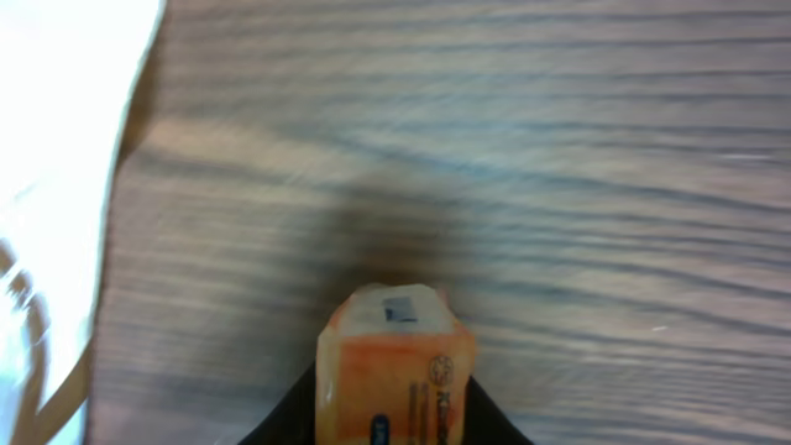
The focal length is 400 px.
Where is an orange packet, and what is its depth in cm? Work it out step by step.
Pixel: (397, 345)
Edges: (317, 364), (472, 364)
Span in pixels = 472 - 317 = 155 px
Real span ≈ 2.6 cm
Distance = focal length · real span / span in pixels = 400 · 2.6 / 155 = 6.7 cm
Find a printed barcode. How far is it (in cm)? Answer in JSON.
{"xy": [399, 309], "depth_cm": 8.0}
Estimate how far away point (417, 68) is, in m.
0.11
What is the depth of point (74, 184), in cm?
10.6
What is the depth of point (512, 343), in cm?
10.8
